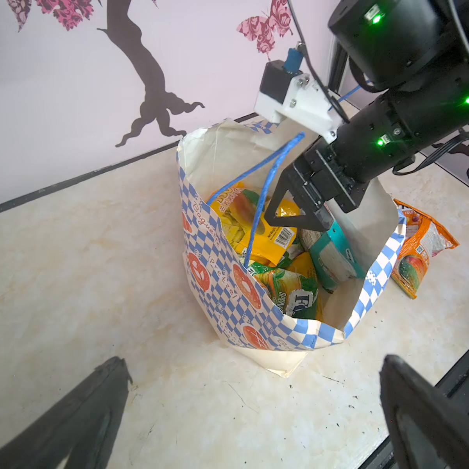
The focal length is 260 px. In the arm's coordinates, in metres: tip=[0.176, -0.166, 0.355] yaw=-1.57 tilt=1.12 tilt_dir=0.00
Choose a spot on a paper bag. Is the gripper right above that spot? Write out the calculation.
Paper bag: pixel (220, 280)
Going straight down, the gripper lands at: (248, 423)
Error right in the image ≈ -0.032 m
Error up in the image ≈ 0.116 m
Image right, in the arm's axes = (cos(yaw), sin(yaw)) = (cos(-1.57), sin(-1.57)) = (0.001, -1.000)
Image up, in the arm's axes = (-sin(yaw), cos(yaw)) = (1.000, 0.001)
Move = error right × image right + error up × image up = -0.032 × (0.001, -1.000) + 0.116 × (1.000, 0.001) = (0.116, 0.032) m
Target = tip + move = (0.176, -0.166) + (0.116, 0.032) = (0.292, -0.134) m
Distance to move = √(0.116² + 0.032²) = 0.120 m
Lined up (within 0.02 m)? 0.120 ≥ 0.02, so no
